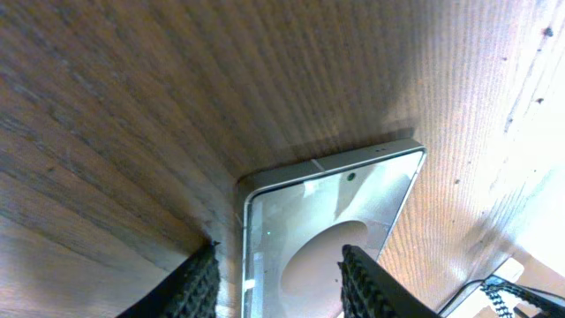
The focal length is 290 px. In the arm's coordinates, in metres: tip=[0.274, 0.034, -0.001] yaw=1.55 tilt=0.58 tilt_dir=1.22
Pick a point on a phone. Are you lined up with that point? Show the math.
Phone: at (327, 212)
Going straight down, the gripper lands at: (271, 245)
Offset right in the image: about 0.023 m
Offset up in the image: about 0.004 m
Image right, in the arm's axes = (cos(yaw), sin(yaw)) = (cos(1.55), sin(1.55)) = (0.021, 1.000)
Image up, in the arm's axes = (-sin(yaw), cos(yaw)) = (-1.000, 0.021)
Move = offset right * image right + offset up * image up = 0.023 * (0.021, 1.000) + 0.004 * (-1.000, 0.021) = (-0.004, 0.023) m
Goal = tip + move = (0.274, 0.034) + (-0.004, 0.023) = (0.270, 0.057) m
Length of the move = sqrt((-0.004)^2 + 0.023^2) = 0.023 m
Lined up (within 0.02 m)? 0.023 >= 0.02, so no
